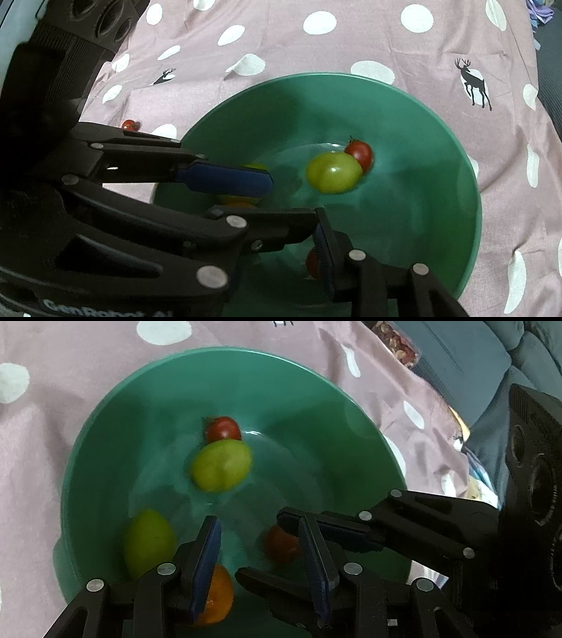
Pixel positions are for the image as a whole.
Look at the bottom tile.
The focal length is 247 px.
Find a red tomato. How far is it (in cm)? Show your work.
Position in the image: (224, 428)
Endpoints: (206, 431), (239, 427)
Size in the image = √((239 − 206)² + (431 − 427)²) = 33 px
Actual size ≈ 2.7 cm
Depth = focal length × actual size / size in the image = 247 × 2.7 / 33 = 20.2 cm
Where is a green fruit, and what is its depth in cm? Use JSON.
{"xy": [221, 464], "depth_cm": 16.8}
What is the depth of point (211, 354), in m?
0.152
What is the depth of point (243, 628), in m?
0.135
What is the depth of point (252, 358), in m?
0.166
